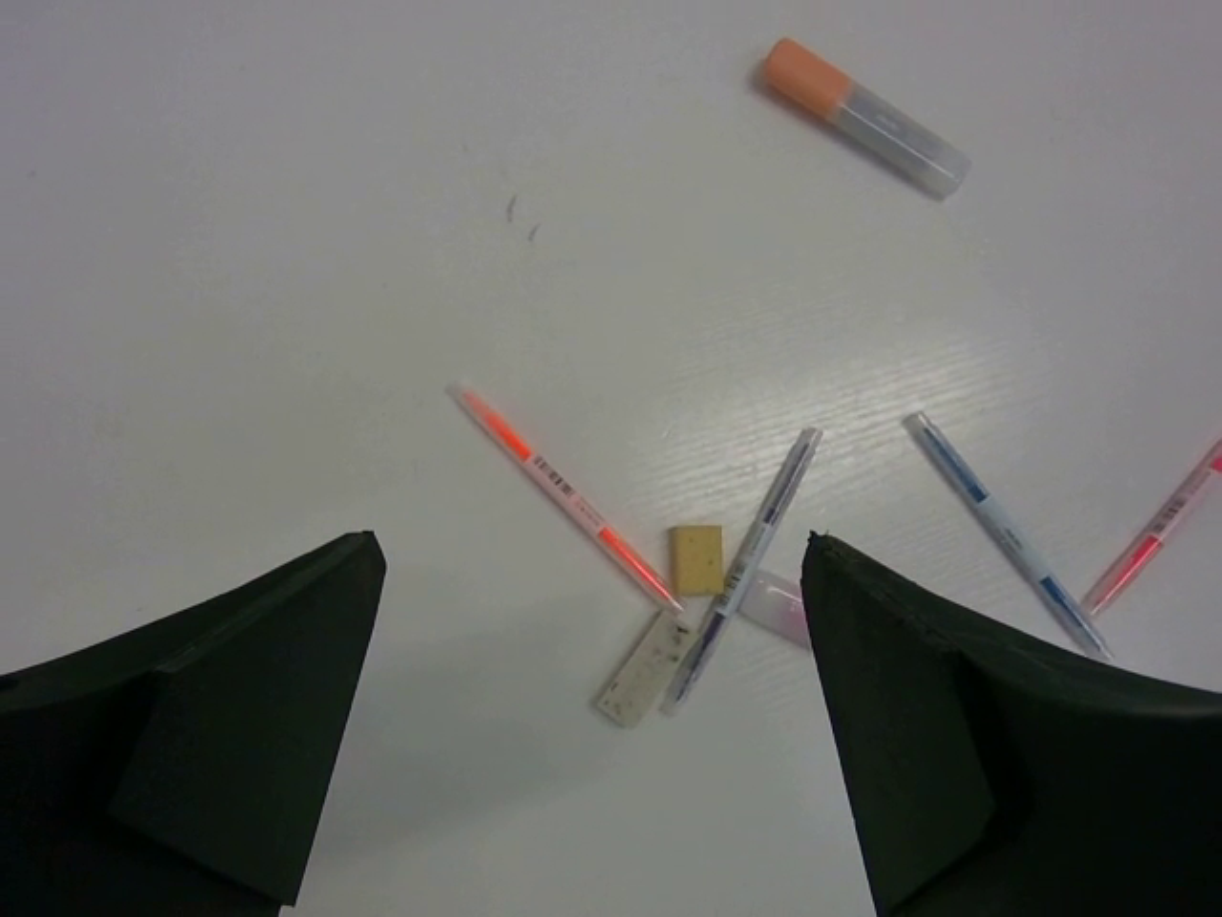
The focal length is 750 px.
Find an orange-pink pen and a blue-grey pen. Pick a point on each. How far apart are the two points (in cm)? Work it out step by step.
Orange-pink pen: pixel (493, 425), depth ~ 36.0 cm
Blue-grey pen: pixel (739, 577), depth ~ 35.7 cm
Offset in the image plane ~ 13.9 cm
Depth offset = 36.0 - 35.7 = 0.3 cm
Straight-line distance = sqrt(offset in the image plane**2 + depth offset**2) = sqrt(13.9**2 + 0.3**2) = 13.9 cm
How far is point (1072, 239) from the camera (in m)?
0.391
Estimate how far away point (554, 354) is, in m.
0.367
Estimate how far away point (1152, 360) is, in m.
0.386
